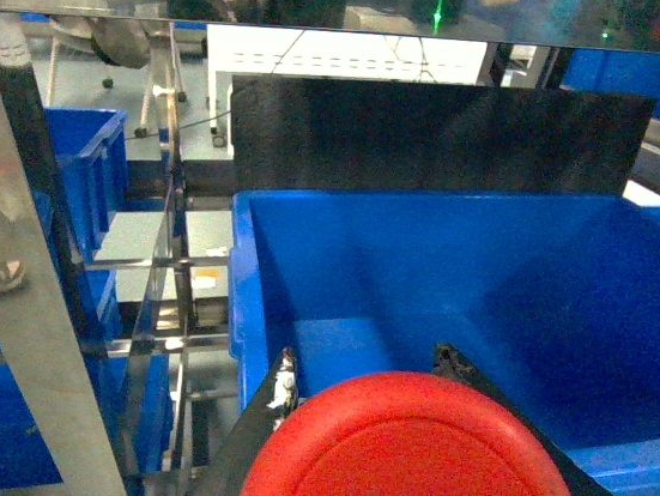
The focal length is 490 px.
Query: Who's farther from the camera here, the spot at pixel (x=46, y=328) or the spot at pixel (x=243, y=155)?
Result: The spot at pixel (x=243, y=155) is farther.
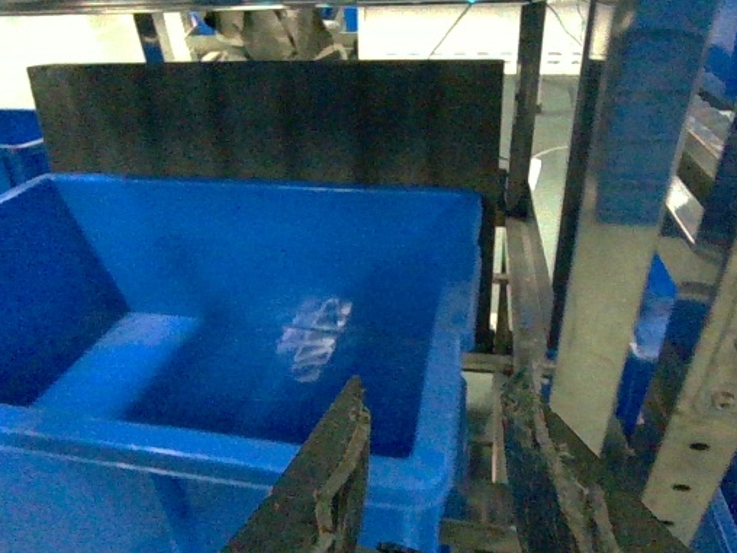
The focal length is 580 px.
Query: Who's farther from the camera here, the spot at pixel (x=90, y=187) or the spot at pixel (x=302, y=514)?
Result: The spot at pixel (x=90, y=187) is farther.
